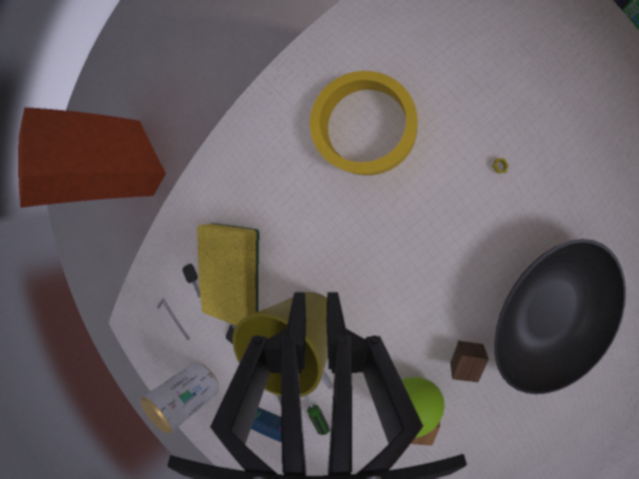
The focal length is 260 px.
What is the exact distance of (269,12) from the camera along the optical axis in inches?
44.70

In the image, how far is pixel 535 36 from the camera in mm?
144

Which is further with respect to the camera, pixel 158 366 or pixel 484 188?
pixel 158 366

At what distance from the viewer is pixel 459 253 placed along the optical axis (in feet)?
0.707

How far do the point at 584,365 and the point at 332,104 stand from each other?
37.2cm

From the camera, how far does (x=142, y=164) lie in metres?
1.416

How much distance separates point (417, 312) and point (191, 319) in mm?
319

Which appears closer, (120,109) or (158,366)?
(158,366)

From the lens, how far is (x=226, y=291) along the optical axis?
0.282 meters

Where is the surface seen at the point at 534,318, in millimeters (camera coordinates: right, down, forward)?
(212, 78, 190)

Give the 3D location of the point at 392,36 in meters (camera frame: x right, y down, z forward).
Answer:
(0.073, -0.203, 0.201)

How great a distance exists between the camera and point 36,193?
773 mm

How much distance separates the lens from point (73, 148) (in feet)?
3.209

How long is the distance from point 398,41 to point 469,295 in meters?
0.258

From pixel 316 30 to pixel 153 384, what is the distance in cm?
73.3

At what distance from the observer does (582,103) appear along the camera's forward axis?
14.0 centimetres

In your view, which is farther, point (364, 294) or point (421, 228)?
point (364, 294)
